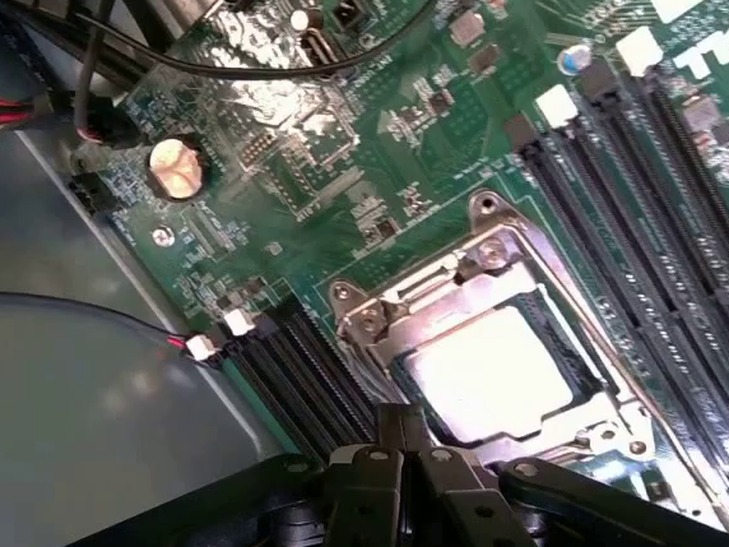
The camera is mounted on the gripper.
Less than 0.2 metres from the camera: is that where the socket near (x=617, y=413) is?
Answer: yes
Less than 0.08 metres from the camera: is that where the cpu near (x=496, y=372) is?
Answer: no
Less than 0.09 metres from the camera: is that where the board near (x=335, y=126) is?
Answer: no
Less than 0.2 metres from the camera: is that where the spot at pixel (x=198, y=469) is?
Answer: yes
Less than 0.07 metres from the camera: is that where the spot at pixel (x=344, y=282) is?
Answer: no
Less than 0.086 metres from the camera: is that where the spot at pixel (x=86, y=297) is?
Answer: no
